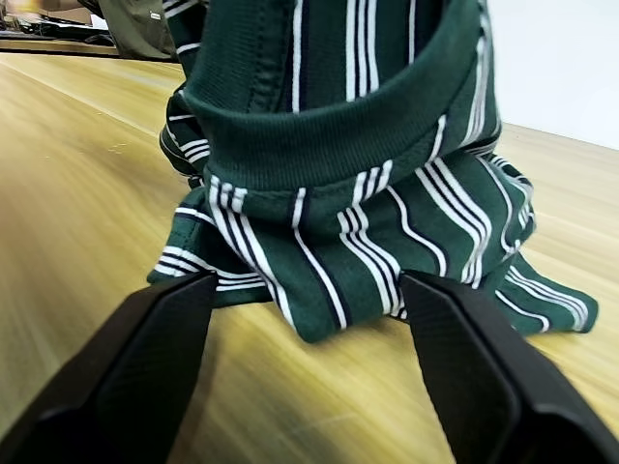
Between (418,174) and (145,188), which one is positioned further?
(145,188)

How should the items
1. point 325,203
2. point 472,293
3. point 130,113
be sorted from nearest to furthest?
point 472,293, point 325,203, point 130,113

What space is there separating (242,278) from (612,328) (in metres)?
0.17

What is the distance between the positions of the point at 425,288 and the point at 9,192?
225mm

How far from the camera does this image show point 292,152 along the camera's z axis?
91 millimetres

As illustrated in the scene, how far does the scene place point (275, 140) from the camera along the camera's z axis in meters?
0.09

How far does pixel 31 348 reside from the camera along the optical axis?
93 millimetres

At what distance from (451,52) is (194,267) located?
0.11 metres

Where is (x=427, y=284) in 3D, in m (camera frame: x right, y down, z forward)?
(0.033, 0.010, 0.083)

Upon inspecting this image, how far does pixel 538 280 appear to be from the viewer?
0.14m

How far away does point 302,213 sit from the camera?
9.7 centimetres

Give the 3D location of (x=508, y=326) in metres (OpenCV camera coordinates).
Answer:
(0.043, 0.016, 0.063)

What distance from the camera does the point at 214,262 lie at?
0.386ft

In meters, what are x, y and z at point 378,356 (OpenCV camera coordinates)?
(0.025, 0.038, 0.105)

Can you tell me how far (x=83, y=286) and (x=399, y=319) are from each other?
0.412 ft

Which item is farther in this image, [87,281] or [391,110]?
[87,281]

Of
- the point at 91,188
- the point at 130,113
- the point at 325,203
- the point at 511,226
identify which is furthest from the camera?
the point at 130,113

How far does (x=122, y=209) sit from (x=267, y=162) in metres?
0.12

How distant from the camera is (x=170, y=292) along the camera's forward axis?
0.242 feet

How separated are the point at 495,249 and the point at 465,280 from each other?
20 millimetres

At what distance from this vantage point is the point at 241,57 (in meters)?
0.09

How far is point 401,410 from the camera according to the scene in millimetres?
92
